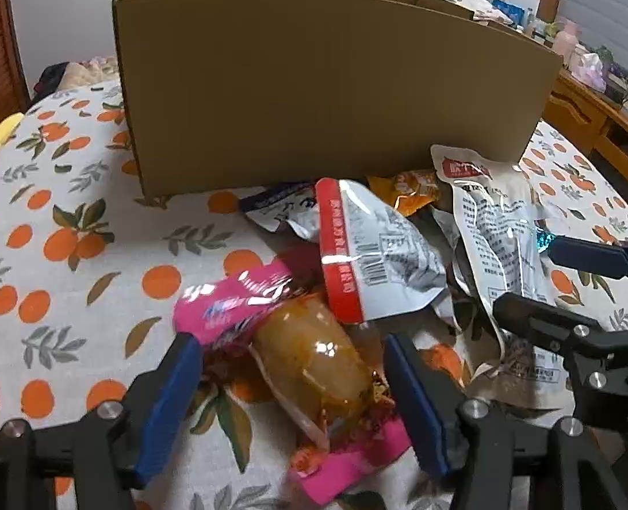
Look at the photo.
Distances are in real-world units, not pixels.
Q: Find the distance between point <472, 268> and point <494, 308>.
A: 25 mm
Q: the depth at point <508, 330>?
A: 147 mm
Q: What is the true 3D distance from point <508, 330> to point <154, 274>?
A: 177 mm
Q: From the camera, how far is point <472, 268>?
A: 169 mm
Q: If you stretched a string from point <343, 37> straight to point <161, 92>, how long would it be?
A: 96 mm
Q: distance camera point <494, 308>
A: 152 mm
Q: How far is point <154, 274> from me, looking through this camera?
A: 167 mm
